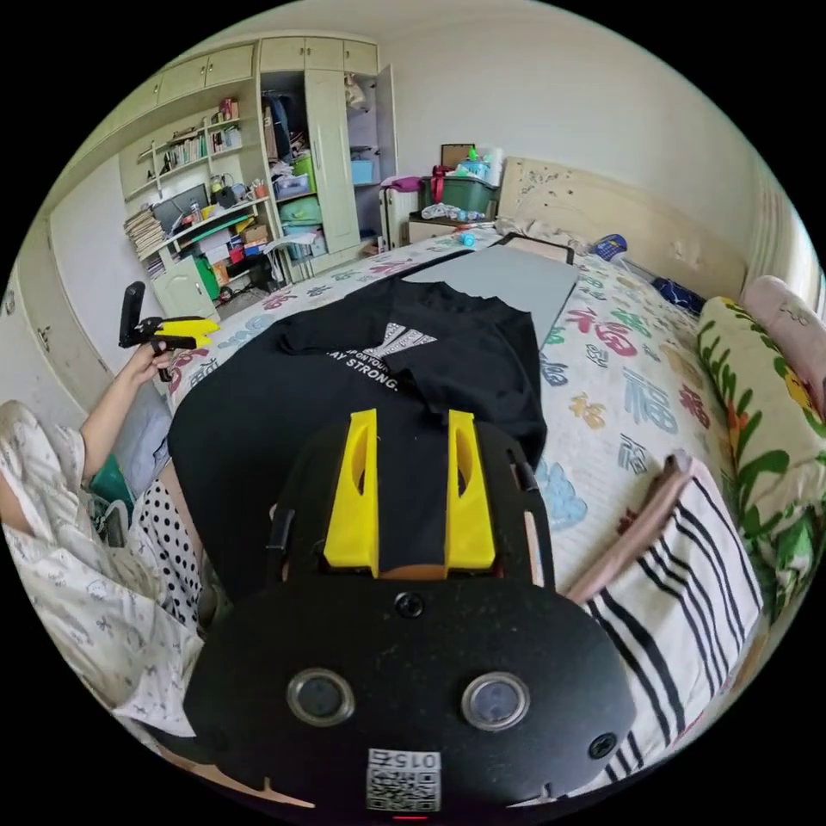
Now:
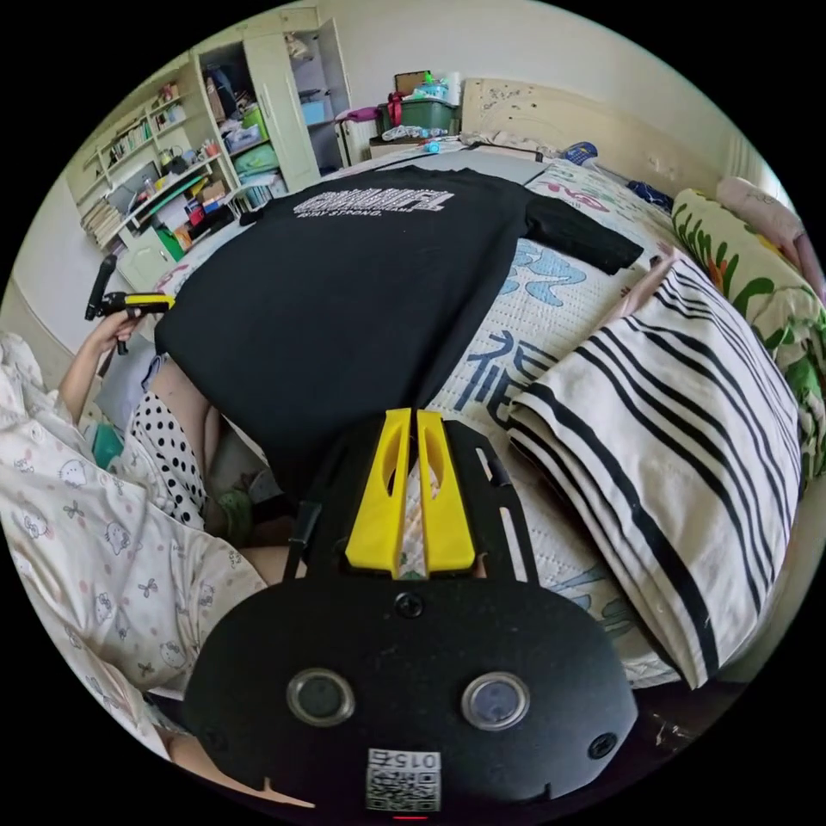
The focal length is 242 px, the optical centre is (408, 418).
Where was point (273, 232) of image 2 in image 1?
[287, 365]
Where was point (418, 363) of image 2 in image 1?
hidden
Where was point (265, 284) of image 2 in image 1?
[270, 465]
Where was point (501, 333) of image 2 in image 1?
hidden
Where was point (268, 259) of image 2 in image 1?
[276, 419]
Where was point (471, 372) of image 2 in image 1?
hidden
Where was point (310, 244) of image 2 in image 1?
[318, 418]
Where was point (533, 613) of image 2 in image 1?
on the gripper
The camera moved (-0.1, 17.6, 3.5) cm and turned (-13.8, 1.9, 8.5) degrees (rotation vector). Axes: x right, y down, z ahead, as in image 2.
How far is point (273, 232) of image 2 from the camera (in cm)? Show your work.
Same point in image 1: (287, 365)
Lens distortion: too large to triangulate
Estimated depth ≈ 30.6 cm
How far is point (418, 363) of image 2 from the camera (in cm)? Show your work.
Same point in image 1: hidden, so can't triangulate
Estimated depth ≈ 17.1 cm
